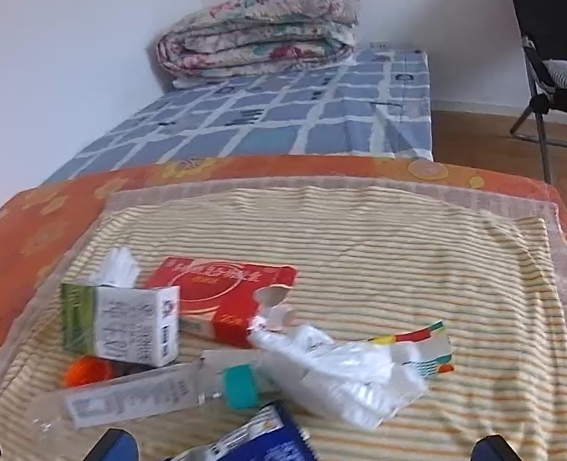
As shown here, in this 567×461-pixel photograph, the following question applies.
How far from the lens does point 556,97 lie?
0.773m

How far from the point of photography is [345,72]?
4.100 ft

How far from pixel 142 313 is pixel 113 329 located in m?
0.033

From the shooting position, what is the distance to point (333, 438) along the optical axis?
9.96 inches

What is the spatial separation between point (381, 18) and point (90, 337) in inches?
68.07

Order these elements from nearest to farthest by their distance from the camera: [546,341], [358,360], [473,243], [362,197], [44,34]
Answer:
[358,360]
[546,341]
[473,243]
[362,197]
[44,34]

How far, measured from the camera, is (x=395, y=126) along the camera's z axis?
77.2 cm

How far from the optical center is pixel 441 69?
1.611m

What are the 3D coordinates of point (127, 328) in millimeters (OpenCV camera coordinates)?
(-130, 76, 308)

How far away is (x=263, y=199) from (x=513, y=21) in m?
1.574

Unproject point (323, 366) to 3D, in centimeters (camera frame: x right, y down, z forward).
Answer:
(2.3, 7.8, 22.3)

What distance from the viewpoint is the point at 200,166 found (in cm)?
69.7

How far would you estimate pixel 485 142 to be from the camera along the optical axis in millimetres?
1369

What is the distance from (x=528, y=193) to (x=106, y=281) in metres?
0.540

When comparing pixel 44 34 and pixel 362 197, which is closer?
pixel 362 197

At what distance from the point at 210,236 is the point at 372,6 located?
1539 mm

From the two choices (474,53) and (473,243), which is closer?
(473,243)

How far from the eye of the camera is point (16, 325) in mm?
423

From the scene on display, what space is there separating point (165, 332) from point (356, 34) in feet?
5.574

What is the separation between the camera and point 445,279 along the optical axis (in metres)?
0.363

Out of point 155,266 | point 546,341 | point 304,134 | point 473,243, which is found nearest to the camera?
point 546,341

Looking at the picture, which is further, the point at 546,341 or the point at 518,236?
the point at 518,236

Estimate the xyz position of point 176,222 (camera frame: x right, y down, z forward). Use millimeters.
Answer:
(-141, -14, 521)
